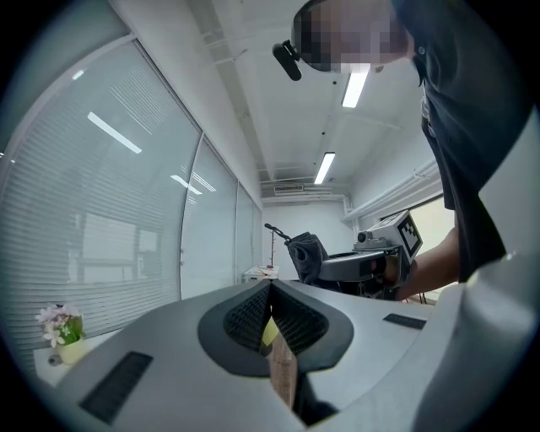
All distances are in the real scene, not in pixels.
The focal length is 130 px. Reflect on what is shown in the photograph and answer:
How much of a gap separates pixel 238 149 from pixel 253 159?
1000mm

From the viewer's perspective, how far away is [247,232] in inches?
97.10

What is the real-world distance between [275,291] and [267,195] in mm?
3902

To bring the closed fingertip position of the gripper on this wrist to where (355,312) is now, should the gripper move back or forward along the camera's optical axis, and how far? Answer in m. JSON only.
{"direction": "back", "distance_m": 0.064}

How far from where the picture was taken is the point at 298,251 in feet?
0.560

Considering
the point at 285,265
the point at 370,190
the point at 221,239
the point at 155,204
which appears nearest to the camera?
the point at 155,204

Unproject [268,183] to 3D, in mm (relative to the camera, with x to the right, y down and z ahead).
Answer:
(-45, -1023, 3804)

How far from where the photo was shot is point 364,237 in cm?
18.6

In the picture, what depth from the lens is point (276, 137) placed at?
2.429 metres

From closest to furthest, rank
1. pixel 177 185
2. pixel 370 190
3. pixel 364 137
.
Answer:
pixel 177 185
pixel 364 137
pixel 370 190

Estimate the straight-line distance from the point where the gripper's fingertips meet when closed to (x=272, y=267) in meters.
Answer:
2.863

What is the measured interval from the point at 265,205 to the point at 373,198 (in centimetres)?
297.5

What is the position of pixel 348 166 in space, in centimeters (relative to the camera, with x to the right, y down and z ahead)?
(206.4, -134.4, 296.2)

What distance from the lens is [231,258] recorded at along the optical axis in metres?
1.707

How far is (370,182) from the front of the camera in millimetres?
2670

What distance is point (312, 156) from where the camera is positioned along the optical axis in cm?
291.0

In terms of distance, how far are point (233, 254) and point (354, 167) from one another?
11.781 ft

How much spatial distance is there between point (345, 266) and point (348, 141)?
3098mm

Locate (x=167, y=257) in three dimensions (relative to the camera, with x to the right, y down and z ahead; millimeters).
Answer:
(-699, 277, 713)

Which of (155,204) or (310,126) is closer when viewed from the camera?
(155,204)

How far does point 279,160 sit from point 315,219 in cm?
201.2

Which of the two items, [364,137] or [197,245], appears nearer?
[197,245]

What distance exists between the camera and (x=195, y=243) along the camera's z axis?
1.016 metres

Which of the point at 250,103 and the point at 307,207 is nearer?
the point at 250,103

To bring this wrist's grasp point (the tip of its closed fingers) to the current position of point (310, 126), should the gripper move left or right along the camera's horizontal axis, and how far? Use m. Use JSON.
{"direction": "right", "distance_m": 0.768}

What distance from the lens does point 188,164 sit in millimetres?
951

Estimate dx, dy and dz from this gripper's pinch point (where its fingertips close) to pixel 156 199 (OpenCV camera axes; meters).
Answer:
(-0.737, -0.167, 0.549)
